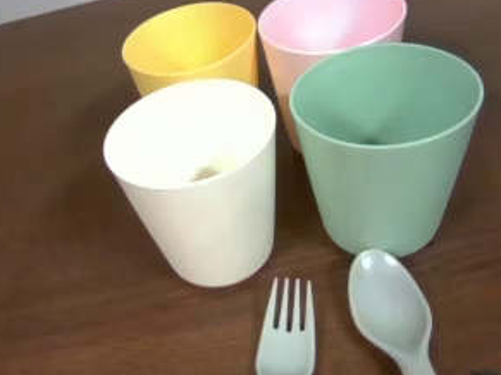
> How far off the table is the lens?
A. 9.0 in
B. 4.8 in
A.
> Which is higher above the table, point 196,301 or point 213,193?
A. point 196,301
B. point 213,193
B.
